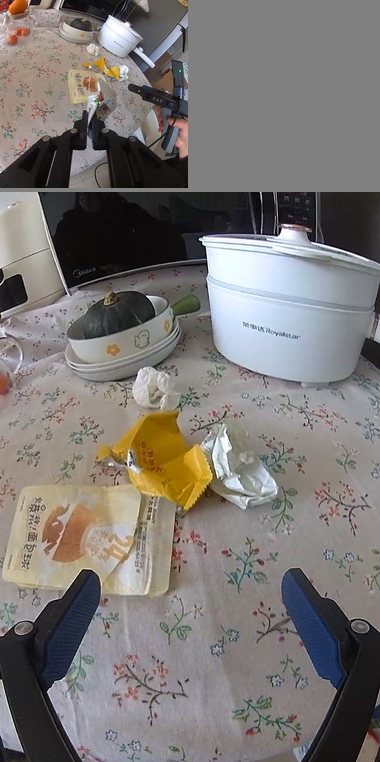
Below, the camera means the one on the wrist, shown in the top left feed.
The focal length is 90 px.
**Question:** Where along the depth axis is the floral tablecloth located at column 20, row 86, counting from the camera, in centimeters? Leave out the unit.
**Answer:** 16.6

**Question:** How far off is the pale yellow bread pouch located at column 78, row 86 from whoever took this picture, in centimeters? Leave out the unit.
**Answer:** 22.8

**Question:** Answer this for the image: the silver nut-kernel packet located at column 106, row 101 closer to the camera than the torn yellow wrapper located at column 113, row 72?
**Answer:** Yes.

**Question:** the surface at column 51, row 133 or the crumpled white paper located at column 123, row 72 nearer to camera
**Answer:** surface at column 51, row 133

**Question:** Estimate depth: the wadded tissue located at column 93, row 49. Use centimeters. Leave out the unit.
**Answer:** 33.1

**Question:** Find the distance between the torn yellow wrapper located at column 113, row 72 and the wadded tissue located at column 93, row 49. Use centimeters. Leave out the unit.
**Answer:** 12.8

